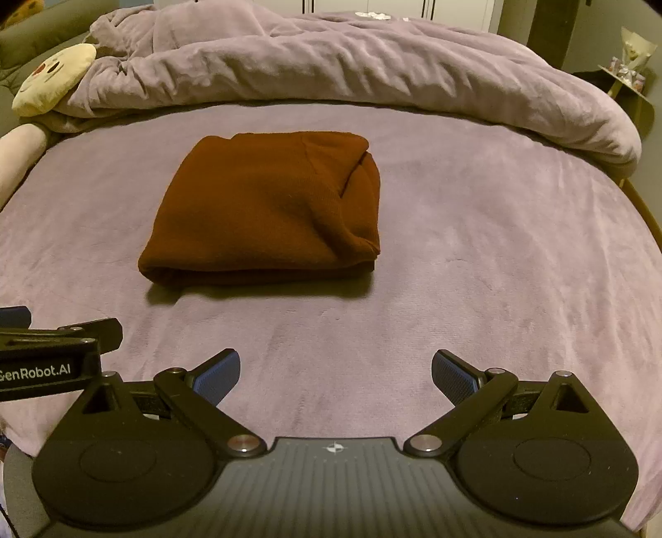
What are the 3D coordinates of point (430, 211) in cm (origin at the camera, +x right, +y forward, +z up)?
(11.3, 34.5, 8.0)

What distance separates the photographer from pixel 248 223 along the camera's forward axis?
250mm

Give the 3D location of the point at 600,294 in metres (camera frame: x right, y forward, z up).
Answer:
(0.322, 0.271, -0.017)

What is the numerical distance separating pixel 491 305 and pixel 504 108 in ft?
1.472

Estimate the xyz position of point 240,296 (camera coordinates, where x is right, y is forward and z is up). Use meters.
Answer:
(-0.085, 0.270, -0.015)

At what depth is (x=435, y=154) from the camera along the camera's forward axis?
42.4 cm

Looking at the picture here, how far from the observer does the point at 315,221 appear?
0.824 ft

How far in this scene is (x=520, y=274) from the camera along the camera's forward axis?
28.7 cm

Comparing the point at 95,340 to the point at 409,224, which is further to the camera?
the point at 409,224

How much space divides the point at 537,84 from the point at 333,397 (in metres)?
0.645

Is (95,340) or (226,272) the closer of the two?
(95,340)

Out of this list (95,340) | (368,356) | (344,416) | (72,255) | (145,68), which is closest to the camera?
(95,340)

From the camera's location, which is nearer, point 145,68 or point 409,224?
point 409,224

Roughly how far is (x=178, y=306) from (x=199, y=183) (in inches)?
4.79

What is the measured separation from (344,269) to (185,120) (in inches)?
19.85

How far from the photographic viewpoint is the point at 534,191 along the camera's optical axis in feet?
1.257

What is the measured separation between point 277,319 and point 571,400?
225mm

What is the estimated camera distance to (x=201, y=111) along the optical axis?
53.6 cm

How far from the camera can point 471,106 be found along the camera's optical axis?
1.605 ft

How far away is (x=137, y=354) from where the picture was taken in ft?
0.778

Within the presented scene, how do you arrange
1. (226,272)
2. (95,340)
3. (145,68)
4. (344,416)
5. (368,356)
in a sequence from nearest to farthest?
(95,340), (344,416), (368,356), (226,272), (145,68)

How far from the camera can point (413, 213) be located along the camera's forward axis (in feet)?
1.121

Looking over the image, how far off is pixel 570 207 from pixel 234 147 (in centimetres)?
49.0
